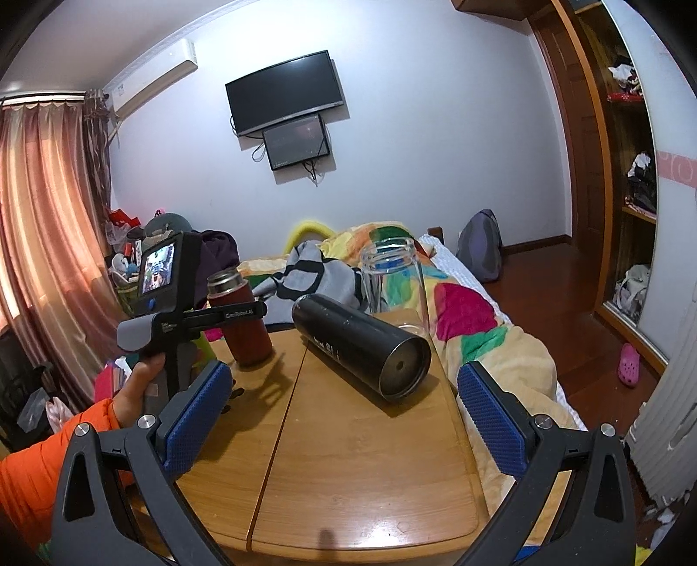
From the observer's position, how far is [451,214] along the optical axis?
1749 millimetres

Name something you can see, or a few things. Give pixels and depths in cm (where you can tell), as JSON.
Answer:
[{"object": "clear glass jar", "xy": [392, 288]}, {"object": "black flask", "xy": [361, 343], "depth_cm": 24.0}]

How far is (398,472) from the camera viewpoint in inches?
6.44

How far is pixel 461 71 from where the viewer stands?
1285 mm

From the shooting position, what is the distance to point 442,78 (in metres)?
1.33

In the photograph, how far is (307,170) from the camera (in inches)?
65.44

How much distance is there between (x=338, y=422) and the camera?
22.7 centimetres

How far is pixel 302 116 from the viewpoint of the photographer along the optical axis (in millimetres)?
1462

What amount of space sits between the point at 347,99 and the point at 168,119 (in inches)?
54.38

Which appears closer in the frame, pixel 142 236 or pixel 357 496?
pixel 357 496

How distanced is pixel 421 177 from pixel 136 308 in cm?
179.2

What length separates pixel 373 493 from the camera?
0.496ft

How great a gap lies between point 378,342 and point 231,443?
17.5cm

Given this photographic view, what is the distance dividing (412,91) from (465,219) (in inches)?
38.70

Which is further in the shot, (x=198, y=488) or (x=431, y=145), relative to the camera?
(x=431, y=145)

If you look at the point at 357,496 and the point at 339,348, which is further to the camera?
the point at 339,348

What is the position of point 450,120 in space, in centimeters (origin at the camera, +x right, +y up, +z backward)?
(73.5, 114.8, -146.2)

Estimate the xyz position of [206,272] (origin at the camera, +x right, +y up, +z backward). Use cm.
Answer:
(-55.2, 6.8, -99.8)
